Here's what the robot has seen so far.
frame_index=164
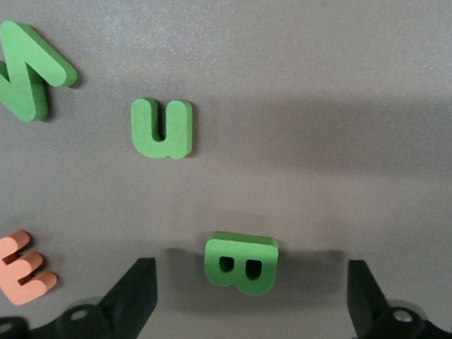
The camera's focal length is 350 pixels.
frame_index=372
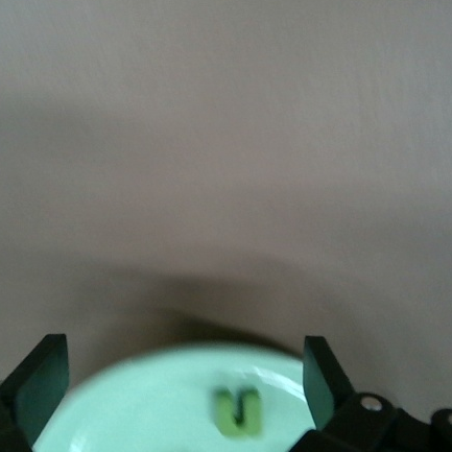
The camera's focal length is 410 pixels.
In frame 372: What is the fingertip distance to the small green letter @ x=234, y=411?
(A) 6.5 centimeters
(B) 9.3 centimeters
(A)
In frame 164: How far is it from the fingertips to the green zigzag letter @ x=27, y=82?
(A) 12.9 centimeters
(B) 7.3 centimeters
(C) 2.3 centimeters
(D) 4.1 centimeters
(A)
